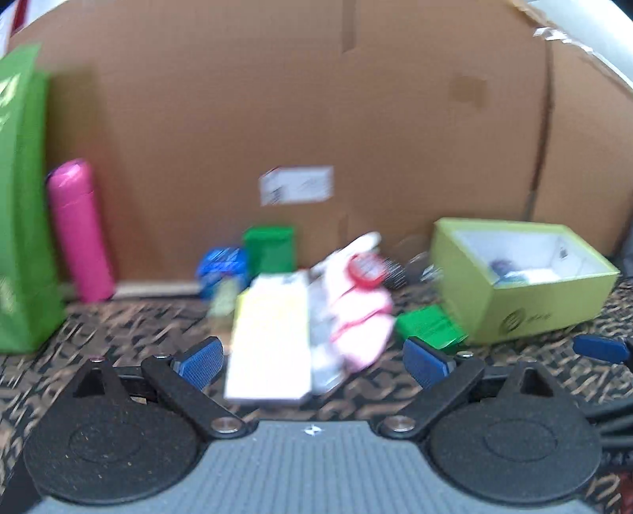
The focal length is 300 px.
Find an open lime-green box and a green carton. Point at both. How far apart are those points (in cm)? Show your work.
Open lime-green box: pixel (526, 304), depth ≈ 25.2 cm
Green carton: pixel (271, 248), depth ≈ 36.5 cm
Offset in the image plane ≈ 27.9 cm
Depth offset = 36.5 - 25.2 = 11.3 cm
Distance = √(offset in the image plane² + depth offset²) = √(27.9² + 11.3²) = 30.1 cm
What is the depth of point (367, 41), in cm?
26.3
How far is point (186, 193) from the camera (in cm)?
33.0
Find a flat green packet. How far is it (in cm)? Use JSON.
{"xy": [429, 325], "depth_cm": 29.7}
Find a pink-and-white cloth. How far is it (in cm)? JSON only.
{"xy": [356, 320], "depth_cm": 29.1}
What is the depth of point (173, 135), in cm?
29.1
